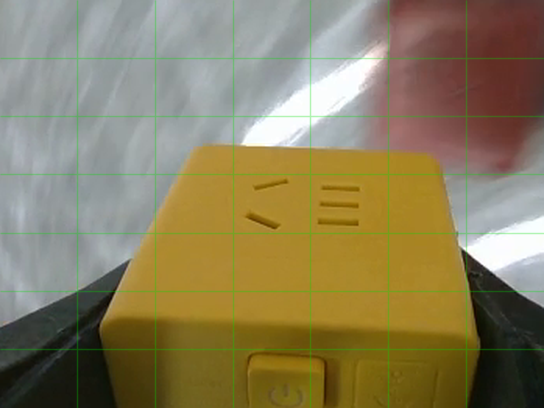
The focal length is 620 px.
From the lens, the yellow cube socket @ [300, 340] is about 3.6 inches away.
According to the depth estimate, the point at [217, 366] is 3.7 inches from the camera.
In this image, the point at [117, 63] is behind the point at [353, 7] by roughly 3.2 inches.
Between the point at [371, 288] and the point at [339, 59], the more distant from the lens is the point at [339, 59].
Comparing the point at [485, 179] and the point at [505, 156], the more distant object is the point at [485, 179].
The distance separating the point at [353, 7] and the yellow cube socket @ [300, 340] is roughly 8.0 inches.
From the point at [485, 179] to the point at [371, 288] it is 7.3 inches.
